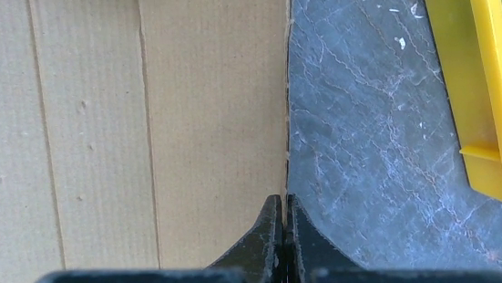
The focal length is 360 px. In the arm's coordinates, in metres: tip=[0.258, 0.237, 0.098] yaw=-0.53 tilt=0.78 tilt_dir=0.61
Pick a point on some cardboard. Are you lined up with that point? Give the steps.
Cardboard: at (143, 50)
Going straight down, the gripper lands at: (234, 168)
Error right in the picture ≈ -0.049 m
Error up in the picture ≈ 0.069 m
Picture right, in the arm's axes = (cos(yaw), sin(yaw)) = (cos(-0.53), sin(-0.53)) = (0.863, -0.506)
Picture up, in the arm's axes = (-sin(yaw), cos(yaw)) = (0.506, 0.863)
Move = error right * picture right + error up * picture up = -0.049 * (0.863, -0.506) + 0.069 * (0.506, 0.863) = (-0.007, 0.084) m
Goal = tip + move = (0.258, 0.237) + (-0.007, 0.084) = (0.251, 0.321) m
Distance to move = sqrt((-0.007)^2 + 0.084^2) = 0.084 m
Lined up (within 0.02 m)? 0.084 >= 0.02, so no
